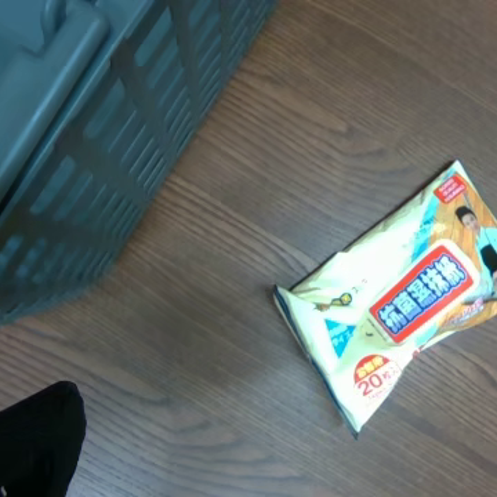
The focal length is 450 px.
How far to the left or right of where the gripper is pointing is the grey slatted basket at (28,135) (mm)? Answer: left by 83 mm
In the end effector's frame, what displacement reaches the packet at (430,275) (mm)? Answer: right by 98 mm; down by 108 mm; forward by 250 mm
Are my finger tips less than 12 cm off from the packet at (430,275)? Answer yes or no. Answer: no
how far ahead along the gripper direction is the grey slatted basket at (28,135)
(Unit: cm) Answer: 6.2 cm
